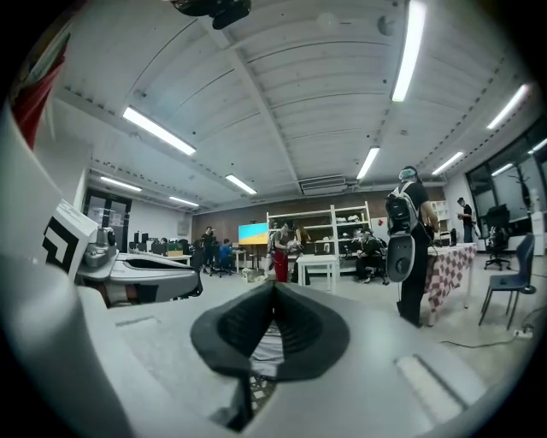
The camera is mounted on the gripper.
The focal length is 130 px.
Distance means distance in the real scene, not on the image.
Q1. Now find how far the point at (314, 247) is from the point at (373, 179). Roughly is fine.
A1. 3.05 m

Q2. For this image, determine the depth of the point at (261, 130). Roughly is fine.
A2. 1.99 m

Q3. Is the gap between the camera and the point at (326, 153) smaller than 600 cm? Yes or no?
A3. yes

